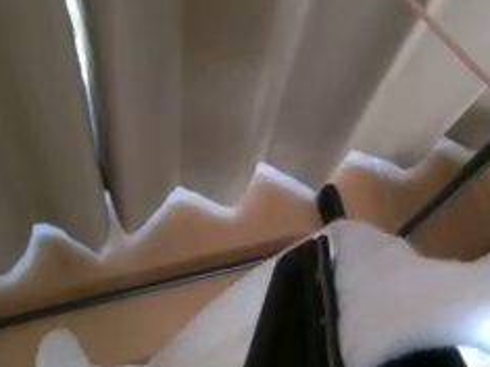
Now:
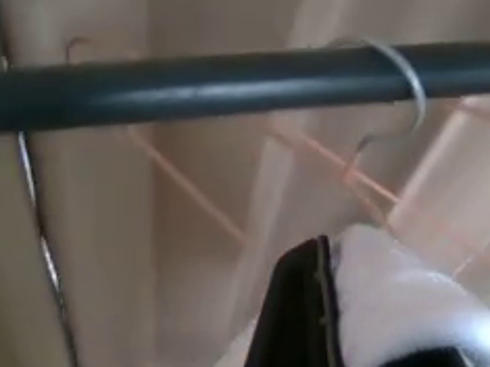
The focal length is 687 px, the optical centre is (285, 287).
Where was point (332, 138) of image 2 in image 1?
out of view
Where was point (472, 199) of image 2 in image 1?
out of view
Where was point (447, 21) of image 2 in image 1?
out of view
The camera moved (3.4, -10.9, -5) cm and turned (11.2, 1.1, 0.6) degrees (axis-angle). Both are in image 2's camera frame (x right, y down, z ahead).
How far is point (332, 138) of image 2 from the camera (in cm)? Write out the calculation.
In image 1: out of view, so can't triangulate
Depth by eye: about 72.7 cm
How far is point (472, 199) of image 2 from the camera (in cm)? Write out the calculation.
In image 1: out of view, so can't triangulate
Depth by eye: about 94.8 cm
